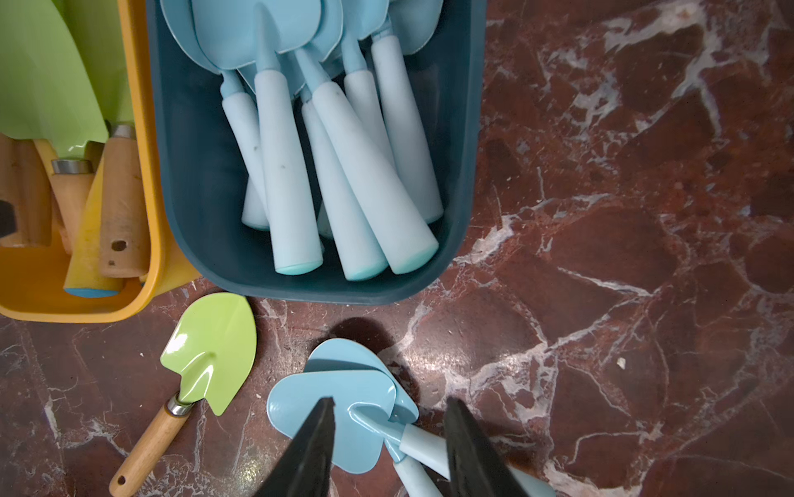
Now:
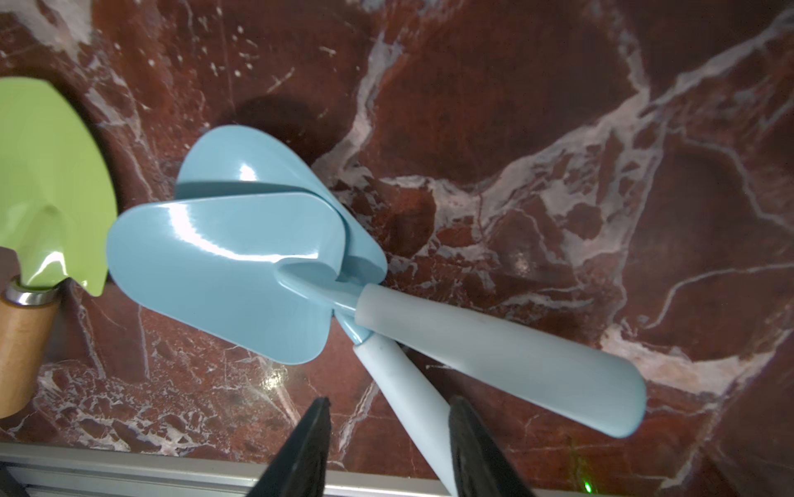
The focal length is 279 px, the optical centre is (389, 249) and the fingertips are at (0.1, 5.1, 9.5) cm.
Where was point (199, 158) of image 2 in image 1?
[325, 350]
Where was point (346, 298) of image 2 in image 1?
[396, 434]
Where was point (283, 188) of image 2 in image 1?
[364, 367]
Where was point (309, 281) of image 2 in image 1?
[372, 419]
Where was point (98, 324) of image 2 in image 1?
[210, 430]
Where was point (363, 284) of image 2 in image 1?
[404, 424]
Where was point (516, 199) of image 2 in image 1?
[489, 383]
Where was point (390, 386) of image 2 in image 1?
[415, 492]
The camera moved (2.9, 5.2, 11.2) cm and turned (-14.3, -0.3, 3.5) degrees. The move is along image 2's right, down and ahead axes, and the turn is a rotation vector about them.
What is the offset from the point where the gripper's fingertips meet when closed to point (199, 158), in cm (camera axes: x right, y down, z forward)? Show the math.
Match in image 1: (325, 350)
Lens distortion: small
Without the rotation = (325, 350) rotated by (14.3, 0.3, -3.5) degrees = (334, 280)
Parallax in x = 334 − 199 = 135 px
Pixels from centre = 334 − 389 = -55 px
Depth = (focal length × move right − pixels from centre × move ahead) ÷ parallax = (279 × 2.9 − (-55) × 11.2) ÷ 135 = (809.1 − (-616)) ÷ 135 = 1425.1 ÷ 135 = 10.6 cm
Right of the camera ≈ -7.2 cm
Down from the camera ≈ -3.2 cm
From the fingertips = (right, down, depth) − fingertips = (-7.2, -3.2, 10.6) − (0.1, 5.1, 9.5) = (-7.3, -8.3, 1.1) cm
Would the fingertips close on that exact spot? no
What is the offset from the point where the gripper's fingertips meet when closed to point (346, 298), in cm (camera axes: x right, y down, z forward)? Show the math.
Match in image 1: (396, 434)
Lens distortion: small
Without the rotation = (396, 434) rotated by (14.3, 0.3, -3.5) degrees = (405, 346)
Parallax in x = 405 − 346 = 59 px
Pixels from centre = 405 − 389 = 16 px
Depth = (focal length × move right − pixels from centre × move ahead) ÷ parallax = (279 × 2.9 − 16 × 11.2) ÷ 59 = (809.1 − 179.2) ÷ 59 = 629.9 ÷ 59 = 10.7 cm
Right of the camera ≈ -1.6 cm
Down from the camera ≈ 1.7 cm
From the fingertips = (right, down, depth) − fingertips = (-1.6, 1.7, 10.7) − (0.1, 5.1, 9.5) = (-1.7, -3.4, 1.2) cm
Would the fingertips close on that exact spot? no
